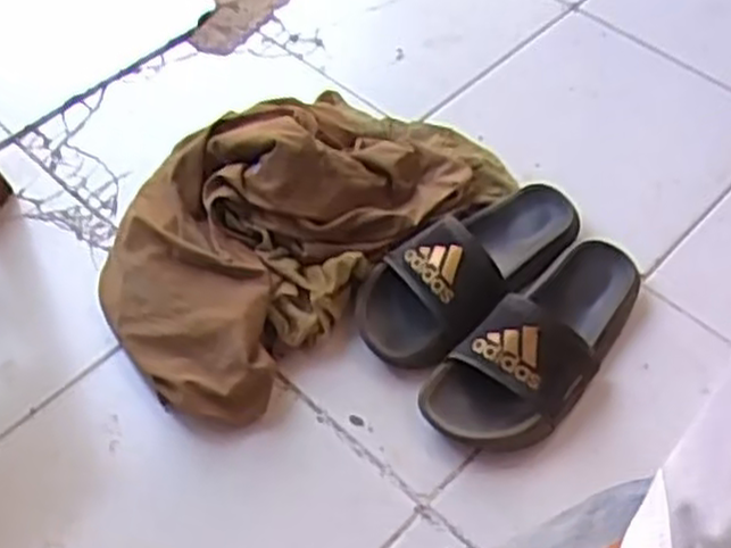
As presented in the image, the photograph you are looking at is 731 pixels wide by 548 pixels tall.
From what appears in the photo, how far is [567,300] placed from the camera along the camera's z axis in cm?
78.3

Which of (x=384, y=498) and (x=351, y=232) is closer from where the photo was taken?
(x=384, y=498)

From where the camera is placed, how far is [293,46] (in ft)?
3.692

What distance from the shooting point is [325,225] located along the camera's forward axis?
2.724 ft

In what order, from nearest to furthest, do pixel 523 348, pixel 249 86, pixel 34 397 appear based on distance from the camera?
pixel 523 348, pixel 34 397, pixel 249 86

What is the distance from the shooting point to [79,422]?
0.785m

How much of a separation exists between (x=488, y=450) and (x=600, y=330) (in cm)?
16.4

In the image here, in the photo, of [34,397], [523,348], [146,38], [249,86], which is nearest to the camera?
[523,348]

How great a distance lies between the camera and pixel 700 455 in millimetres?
315

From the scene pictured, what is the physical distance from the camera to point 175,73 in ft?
3.612

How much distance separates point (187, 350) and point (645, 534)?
52.1cm

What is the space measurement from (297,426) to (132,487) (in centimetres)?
14.8

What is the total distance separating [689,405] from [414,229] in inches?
12.15

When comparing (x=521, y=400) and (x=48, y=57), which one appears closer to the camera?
(x=521, y=400)

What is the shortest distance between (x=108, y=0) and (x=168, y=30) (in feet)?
0.363

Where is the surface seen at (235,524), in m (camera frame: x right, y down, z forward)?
(-0.109, 0.211, 0.733)

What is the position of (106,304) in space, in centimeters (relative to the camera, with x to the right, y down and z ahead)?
(-25.1, 2.9, 85.1)

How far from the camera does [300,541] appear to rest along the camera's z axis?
725 mm

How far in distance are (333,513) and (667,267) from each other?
16.24 inches

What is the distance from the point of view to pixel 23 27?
1.373 metres

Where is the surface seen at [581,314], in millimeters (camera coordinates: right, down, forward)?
(199, 37, 787)

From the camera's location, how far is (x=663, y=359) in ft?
2.637

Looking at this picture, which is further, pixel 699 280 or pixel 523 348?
pixel 699 280
